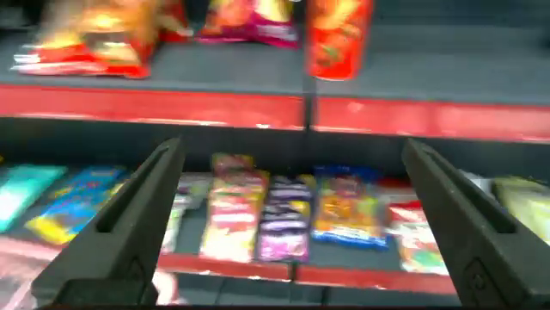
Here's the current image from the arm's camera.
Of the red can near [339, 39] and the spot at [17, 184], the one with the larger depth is the spot at [17, 184].
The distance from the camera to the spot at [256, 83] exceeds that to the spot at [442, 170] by 239 mm.
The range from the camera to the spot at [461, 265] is 91 mm.
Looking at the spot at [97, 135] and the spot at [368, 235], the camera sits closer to the spot at [368, 235].
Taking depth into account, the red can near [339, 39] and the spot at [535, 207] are 721 mm apart.
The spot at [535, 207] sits 692 mm from the camera.
